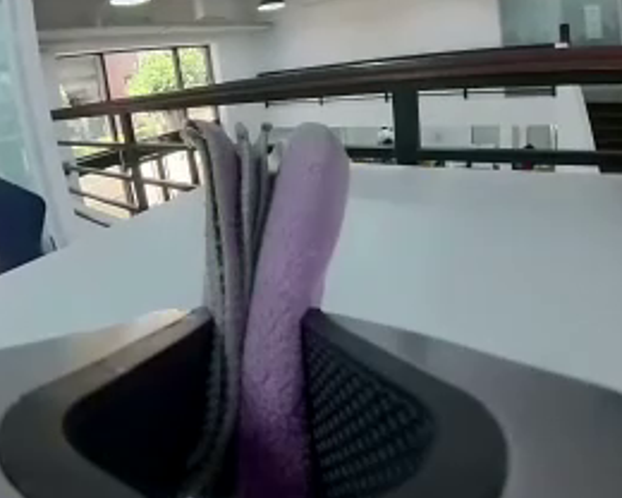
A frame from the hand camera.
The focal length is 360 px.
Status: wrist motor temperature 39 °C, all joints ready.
(1) For my depth test, please say which of point column 534, row 113 and point column 300, row 410 is the farther object.
Solution: Point column 534, row 113
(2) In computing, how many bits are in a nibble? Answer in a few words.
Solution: Four bits
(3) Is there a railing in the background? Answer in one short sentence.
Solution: Yes, there is a dark railing in the background.
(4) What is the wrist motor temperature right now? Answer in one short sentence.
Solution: The wrist motor temperature is 39 °C.
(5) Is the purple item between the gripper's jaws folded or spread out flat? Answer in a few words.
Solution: Folded up
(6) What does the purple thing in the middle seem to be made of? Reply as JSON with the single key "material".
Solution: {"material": "fabric"}
